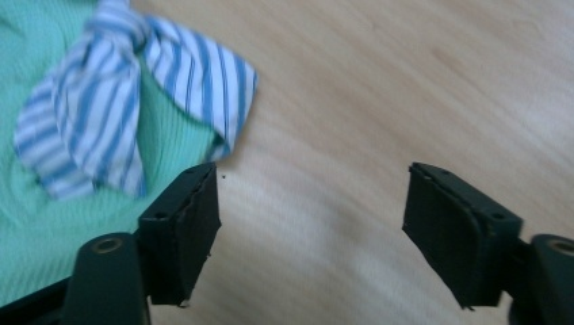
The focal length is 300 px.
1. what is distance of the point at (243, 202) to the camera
5.1 inches.
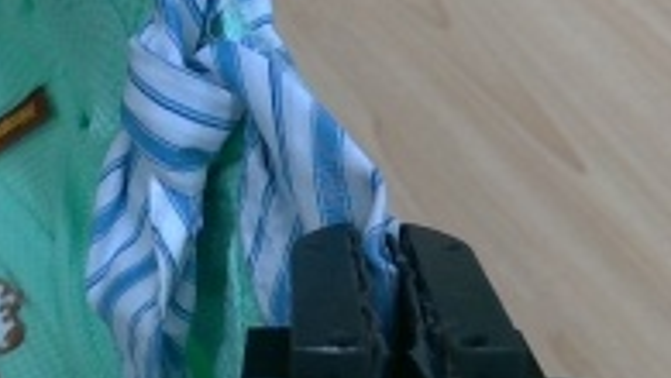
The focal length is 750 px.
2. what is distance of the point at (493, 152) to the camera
10.1 inches.
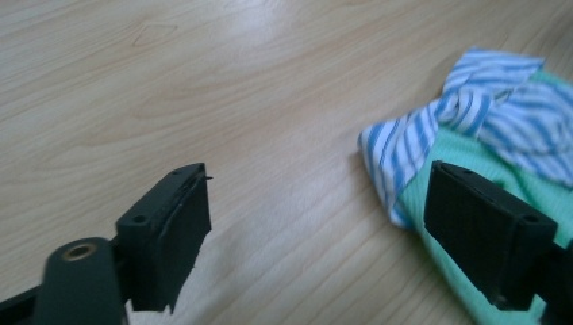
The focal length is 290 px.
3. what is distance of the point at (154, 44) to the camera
7.5 inches.
